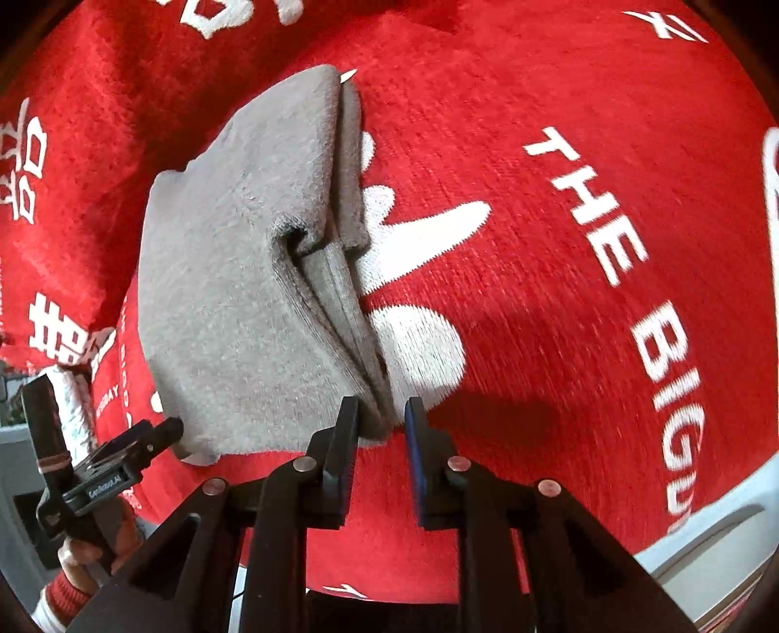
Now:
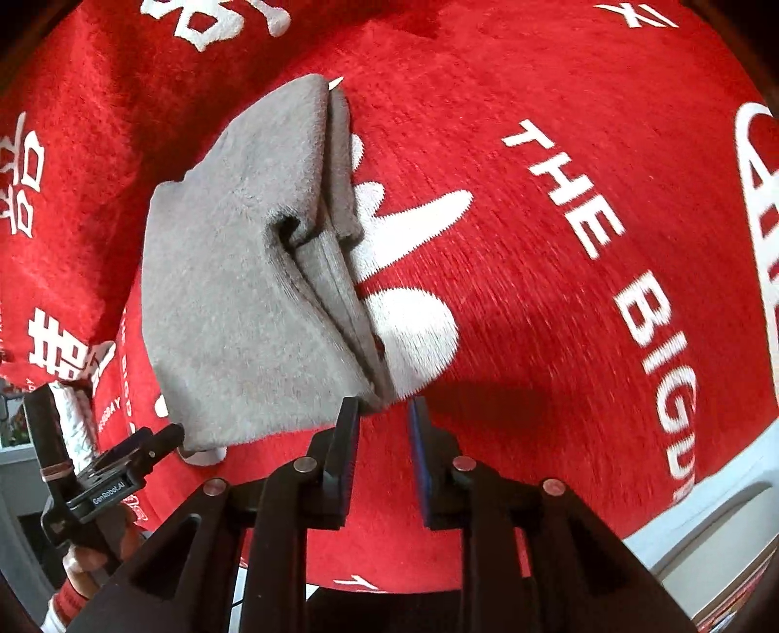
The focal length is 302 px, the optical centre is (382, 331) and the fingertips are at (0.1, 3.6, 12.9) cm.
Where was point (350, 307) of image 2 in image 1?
[355, 327]
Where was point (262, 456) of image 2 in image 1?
[258, 465]
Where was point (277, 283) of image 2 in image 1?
[287, 302]
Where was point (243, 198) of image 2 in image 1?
[244, 199]
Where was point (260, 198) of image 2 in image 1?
[262, 201]
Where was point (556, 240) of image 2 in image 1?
[576, 263]
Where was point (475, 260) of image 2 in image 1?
[488, 280]
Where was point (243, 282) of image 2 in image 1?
[243, 291]
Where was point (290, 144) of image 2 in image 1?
[297, 141]
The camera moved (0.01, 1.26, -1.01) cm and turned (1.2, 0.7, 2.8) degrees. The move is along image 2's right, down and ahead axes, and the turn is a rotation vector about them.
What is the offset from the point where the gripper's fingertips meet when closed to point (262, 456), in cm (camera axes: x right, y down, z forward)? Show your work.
Match in image 1: (258, 465)
Lens distortion: too large to triangulate
Depth by eye ≈ 19.8 cm
Right of the camera ≈ -9.0 cm
Down from the camera ≈ 9.4 cm
From the fingertips = (right, down, depth) − fingertips = (-9.0, 9.4, 19.8) − (0.1, 3.6, 12.9) = (-9.1, 5.8, 6.9) cm
Between the fingers? no
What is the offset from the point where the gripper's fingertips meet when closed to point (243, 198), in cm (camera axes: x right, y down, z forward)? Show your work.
Match in image 1: (244, 199)
Lens distortion: too large to triangulate
Depth by eye ≈ 16.4 cm
Right of the camera ≈ -8.9 cm
Down from the camera ≈ -8.5 cm
From the fingertips = (right, down, depth) − fingertips = (-8.9, -8.5, 16.4) − (0.1, 3.6, 12.9) = (-9.0, -12.1, 3.5) cm
Between the fingers? no
